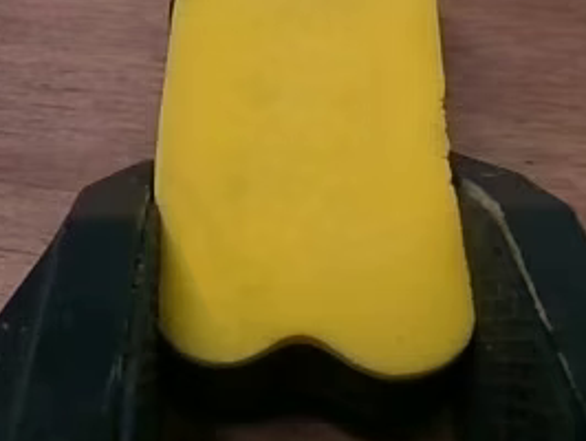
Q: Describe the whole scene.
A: A flat yellow block with rounded corners and a notch in its near edge sits between two dark jaws. Behind it is a brownish surface with a wood-like grain.
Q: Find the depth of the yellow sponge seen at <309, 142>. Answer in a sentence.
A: The yellow sponge seen at <309, 142> lies at roughly 8.9cm from the camera.
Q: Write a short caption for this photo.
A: Yellow block between dark gripper jaws
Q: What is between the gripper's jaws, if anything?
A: A yellow, sponge-like block
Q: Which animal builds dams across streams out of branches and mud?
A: A beaver
